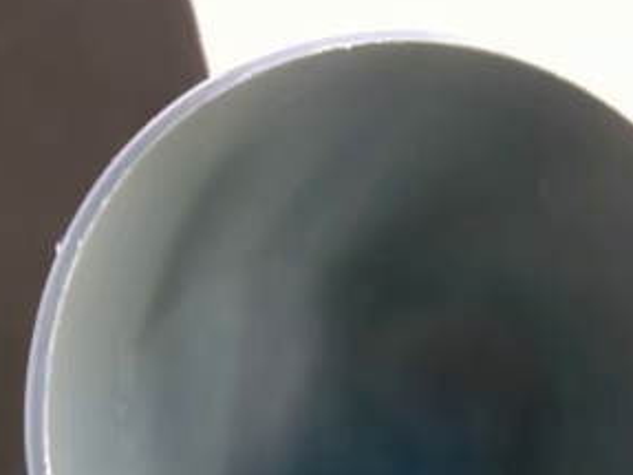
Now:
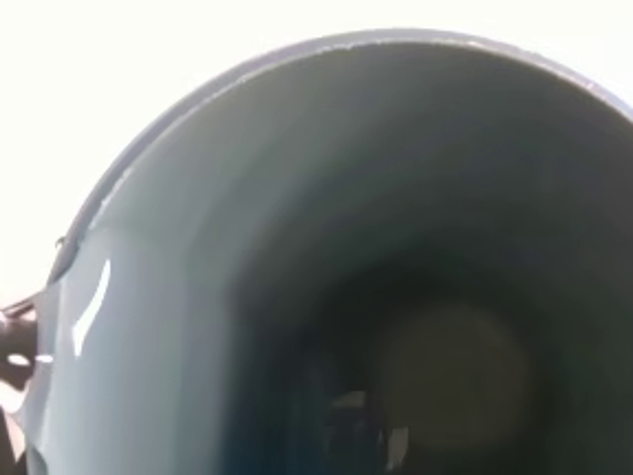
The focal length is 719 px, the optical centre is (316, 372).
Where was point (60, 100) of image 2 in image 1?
[311, 17]
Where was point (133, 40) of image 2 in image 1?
out of view
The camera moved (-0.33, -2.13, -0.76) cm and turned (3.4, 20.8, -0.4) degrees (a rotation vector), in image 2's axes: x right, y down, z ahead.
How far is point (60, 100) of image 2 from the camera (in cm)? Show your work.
Same point in image 1: (311, 17)
Lens distortion: small
With the camera's turn undone = (311, 17) rotated by (-3.4, -20.8, 0.4) degrees = (44, 45)
Parallax in y = 45 - 100 = -55 px
Pixels from centre = 45 - 372 = -327 px
Depth = (focal length × move down - pixels from centre × move ahead) / parallax = (719 × (-2.13) - (-327) × (-0.76)) / (-55) = (-1531.47 - 248.52) / (-55) = -1779.99 / (-55) = 32.4 cm
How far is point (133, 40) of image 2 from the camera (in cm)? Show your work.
Same point in image 1: out of view, so can't triangulate
Estimated depth ≈ 30.5 cm
